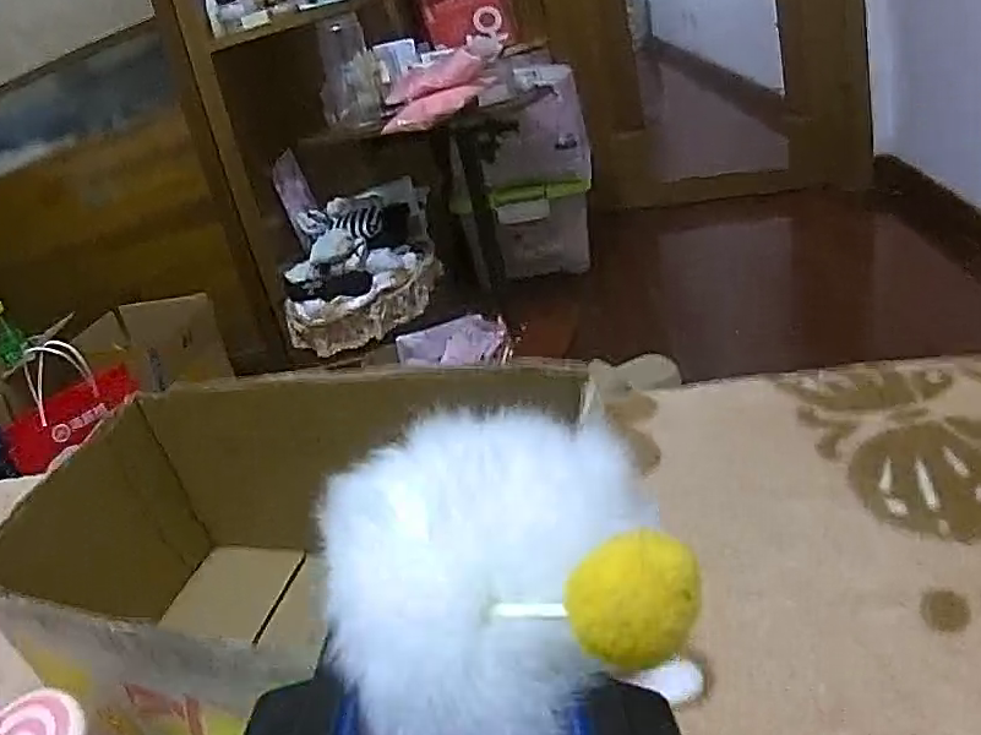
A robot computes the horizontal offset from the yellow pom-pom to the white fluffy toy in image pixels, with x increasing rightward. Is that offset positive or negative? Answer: negative
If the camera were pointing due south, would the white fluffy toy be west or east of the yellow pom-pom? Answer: east
